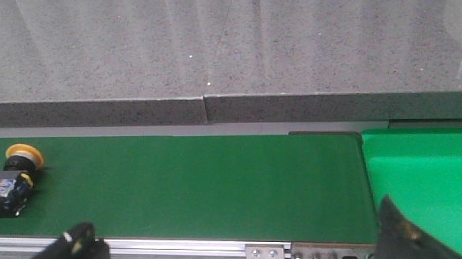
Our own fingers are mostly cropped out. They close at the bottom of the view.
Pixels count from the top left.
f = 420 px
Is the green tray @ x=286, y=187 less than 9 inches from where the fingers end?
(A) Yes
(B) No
B

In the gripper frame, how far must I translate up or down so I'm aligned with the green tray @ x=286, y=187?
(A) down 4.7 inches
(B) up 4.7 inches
A

